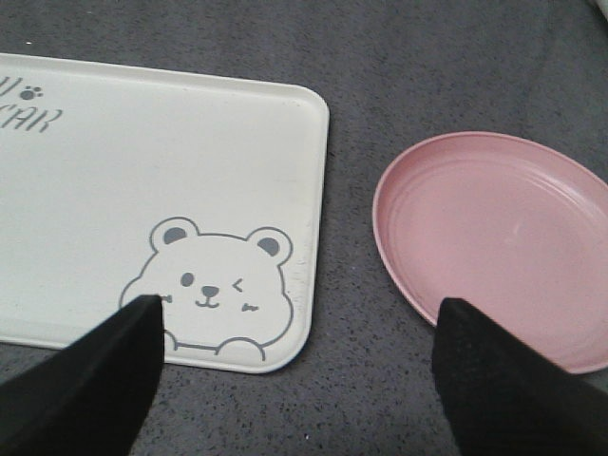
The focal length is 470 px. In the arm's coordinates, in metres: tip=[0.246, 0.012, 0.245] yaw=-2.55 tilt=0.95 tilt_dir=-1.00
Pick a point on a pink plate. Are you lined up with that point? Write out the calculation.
Pink plate: at (488, 218)
Where the gripper would land if lowered vertically: (285, 438)
Offset right in the image ≈ 0.155 m
Offset up in the image ≈ 0.159 m
Image right, in the arm's axes = (cos(yaw), sin(yaw)) = (cos(-2.55), sin(-2.55)) = (-0.830, -0.558)
Image up, in the arm's axes = (-sin(yaw), cos(yaw)) = (0.558, -0.830)
Move = offset right × image right + offset up × image up = 0.155 × (-0.830, -0.558) + 0.159 × (0.558, -0.830) = (-0.040, -0.218) m
Target = tip + move = (0.246, 0.012) + (-0.040, -0.218) = (0.206, -0.206) m
Length of the move = √((-0.040)² + (-0.218)²) = 0.222 m
Lined up (within 0.02 m)? 0.222 ≥ 0.02, so no
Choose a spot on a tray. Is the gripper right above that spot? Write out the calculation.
Tray: at (169, 184)
Where the gripper would land if lowered vertically: (285, 438)
Offset right in the image ≈ -0.096 m
Offset up in the image ≈ 0.184 m
Image right, in the arm's axes = (cos(yaw), sin(yaw)) = (cos(-2.55), sin(-2.55)) = (-0.830, -0.558)
Image up, in the arm's axes = (-sin(yaw), cos(yaw)) = (0.558, -0.830)
Move = offset right × image right + offset up × image up = -0.096 × (-0.830, -0.558) + 0.184 × (0.558, -0.830) = (0.182, -0.099) m
Target = tip + move = (0.246, 0.012) + (0.182, -0.099) = (0.428, -0.087) m
Length of the move = √(0.182² + (-0.099)²) = 0.207 m
Lined up (within 0.02 m)? 0.207 ≥ 0.02, so no
